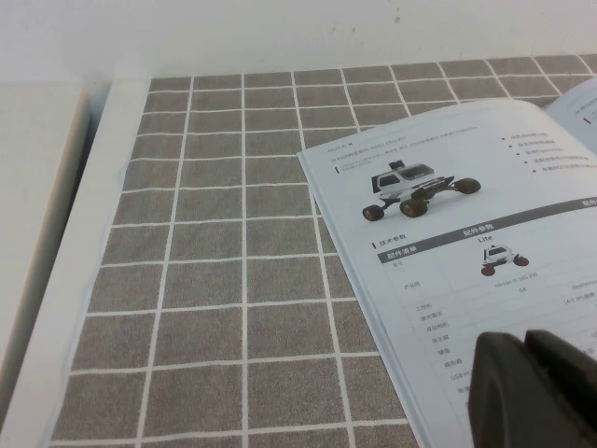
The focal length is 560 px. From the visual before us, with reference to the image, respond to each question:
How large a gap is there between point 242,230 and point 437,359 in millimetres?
157

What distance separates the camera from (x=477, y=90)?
1.746 ft

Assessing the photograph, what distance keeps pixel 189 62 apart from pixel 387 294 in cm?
33.7

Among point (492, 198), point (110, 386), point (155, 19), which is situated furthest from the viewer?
point (155, 19)

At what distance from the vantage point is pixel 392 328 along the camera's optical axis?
30.7 cm

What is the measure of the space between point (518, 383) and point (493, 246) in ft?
0.90

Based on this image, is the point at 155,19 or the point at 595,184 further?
the point at 155,19

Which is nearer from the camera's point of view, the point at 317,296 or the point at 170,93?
the point at 317,296

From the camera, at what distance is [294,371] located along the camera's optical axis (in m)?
0.29

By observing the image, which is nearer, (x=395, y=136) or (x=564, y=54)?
(x=395, y=136)

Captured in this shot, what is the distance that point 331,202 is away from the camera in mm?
396

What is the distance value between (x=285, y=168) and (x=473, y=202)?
141mm

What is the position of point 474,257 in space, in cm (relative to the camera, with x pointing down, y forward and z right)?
(1.5, 34.1, 10.8)

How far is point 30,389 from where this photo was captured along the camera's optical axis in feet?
0.94

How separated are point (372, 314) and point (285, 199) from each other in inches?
4.90

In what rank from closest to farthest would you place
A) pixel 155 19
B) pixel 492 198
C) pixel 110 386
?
pixel 110 386 → pixel 492 198 → pixel 155 19

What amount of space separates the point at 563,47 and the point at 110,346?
531mm

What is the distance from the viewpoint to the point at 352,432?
267 mm

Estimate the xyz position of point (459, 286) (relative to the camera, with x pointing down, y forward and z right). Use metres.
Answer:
(0.031, 0.325, 0.095)

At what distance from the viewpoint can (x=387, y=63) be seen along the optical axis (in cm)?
57.5

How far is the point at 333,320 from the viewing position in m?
0.32

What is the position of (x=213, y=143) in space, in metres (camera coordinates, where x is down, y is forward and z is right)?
(-0.073, 0.466, -0.067)

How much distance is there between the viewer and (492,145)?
16.98 inches
